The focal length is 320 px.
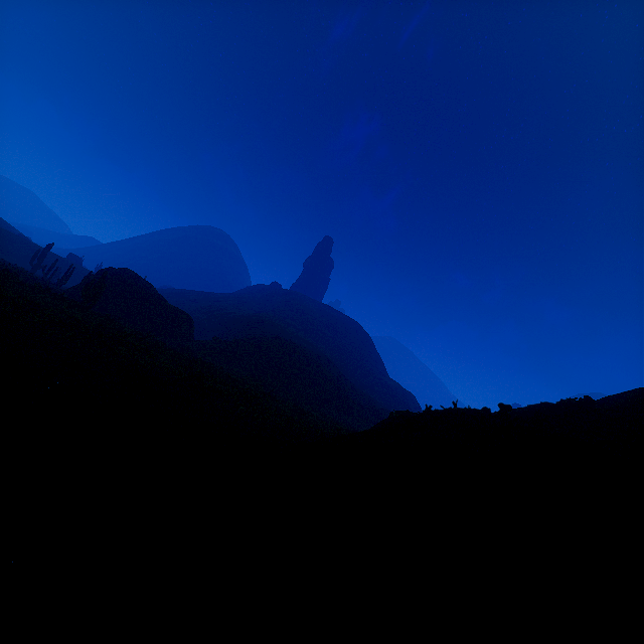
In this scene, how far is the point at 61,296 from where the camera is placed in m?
19.8

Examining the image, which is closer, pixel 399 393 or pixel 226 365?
pixel 226 365

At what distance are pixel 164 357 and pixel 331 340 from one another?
54102 mm

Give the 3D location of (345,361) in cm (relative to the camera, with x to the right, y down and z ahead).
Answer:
(473, 795, 6444)

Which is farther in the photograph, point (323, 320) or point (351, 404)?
point (323, 320)

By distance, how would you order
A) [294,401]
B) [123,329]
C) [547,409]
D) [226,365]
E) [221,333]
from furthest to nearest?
1. [221,333]
2. [226,365]
3. [294,401]
4. [123,329]
5. [547,409]

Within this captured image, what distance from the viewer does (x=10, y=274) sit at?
63.6 ft

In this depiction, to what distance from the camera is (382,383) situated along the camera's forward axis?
2657 inches

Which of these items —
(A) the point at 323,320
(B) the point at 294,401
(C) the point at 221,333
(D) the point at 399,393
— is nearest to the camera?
(B) the point at 294,401

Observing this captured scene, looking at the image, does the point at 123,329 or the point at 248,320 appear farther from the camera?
the point at 248,320

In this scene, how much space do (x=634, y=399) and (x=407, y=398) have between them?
5648cm

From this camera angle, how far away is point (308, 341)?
5931 cm

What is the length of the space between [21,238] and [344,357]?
6387cm

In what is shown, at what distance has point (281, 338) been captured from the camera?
43438 mm

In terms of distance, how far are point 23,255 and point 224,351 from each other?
169 ft

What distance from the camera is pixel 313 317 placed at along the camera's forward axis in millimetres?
74750

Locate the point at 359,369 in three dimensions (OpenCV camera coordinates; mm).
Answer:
(7749, 9815, 66125)

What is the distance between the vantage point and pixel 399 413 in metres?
14.6

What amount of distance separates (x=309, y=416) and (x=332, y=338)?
5012cm

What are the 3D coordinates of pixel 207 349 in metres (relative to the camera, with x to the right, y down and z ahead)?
(-11.33, 2.75, 31.95)

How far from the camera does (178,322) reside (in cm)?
3269

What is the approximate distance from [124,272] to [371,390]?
45.6 meters

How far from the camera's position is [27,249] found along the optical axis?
58000mm
